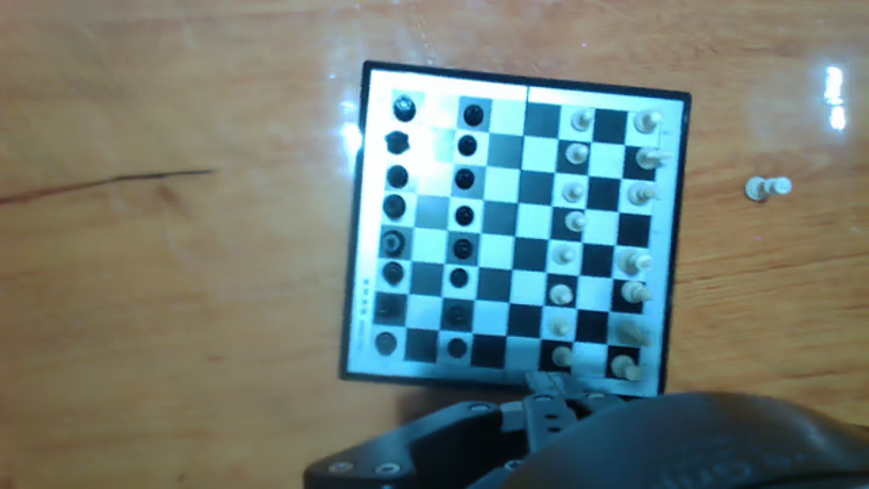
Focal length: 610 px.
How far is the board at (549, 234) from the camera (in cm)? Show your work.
Actual size ≈ 21.9 cm
Opposite edges: (351, 219), (675, 244)
Size in pixels = √((675 − 351)² + (244 − 219)²) = 325 px
Distance = focal length × actual size / size in pixels = 610 × 21.9 / 325 = 41.1 cm
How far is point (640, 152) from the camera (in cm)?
41.0
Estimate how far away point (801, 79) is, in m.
0.431
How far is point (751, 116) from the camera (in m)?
0.430
